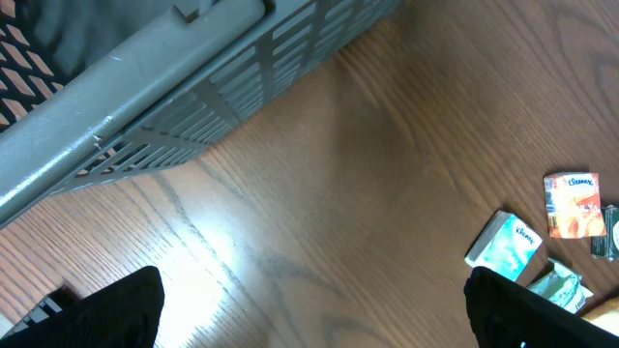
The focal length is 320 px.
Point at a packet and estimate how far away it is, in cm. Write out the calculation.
Pixel: (559, 288)
Edges: (544, 276), (585, 301)
Apparent size = √((585 − 544)² + (301 − 276)²) = 48 px
Real size ≈ 5.4 cm
Depth = focal length × real size ÷ apparent size = 320 × 5.4 ÷ 48 = 36.0 cm
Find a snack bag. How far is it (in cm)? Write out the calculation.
Pixel: (573, 188)
Edges: (570, 173), (578, 237)
Apparent size = √((578 − 570)² + (237 − 173)²) = 64 px
Real size ≈ 7.3 cm
Depth = focal length × real size ÷ apparent size = 320 × 7.3 ÷ 64 = 36.5 cm
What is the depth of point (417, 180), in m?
0.369
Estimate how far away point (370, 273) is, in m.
0.363
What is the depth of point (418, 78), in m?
0.372
